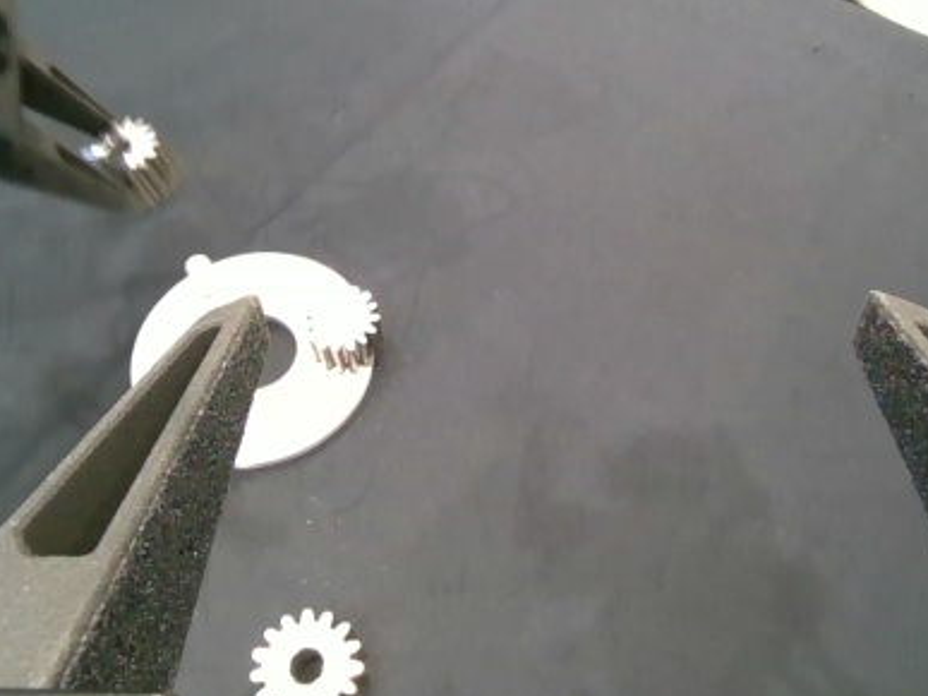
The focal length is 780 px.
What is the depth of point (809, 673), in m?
0.39
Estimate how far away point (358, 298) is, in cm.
45.2
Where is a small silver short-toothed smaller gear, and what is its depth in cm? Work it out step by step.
Pixel: (312, 668)
Endpoints: (250, 674), (362, 663)
Apparent size = sqrt((362 - 250)^2 + (674 - 663)^2) = 113 px
True size: about 5.2 cm
Depth = focal length * true size / apparent size = 780 * 5.2 / 113 = 35.9 cm
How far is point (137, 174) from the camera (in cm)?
44.6
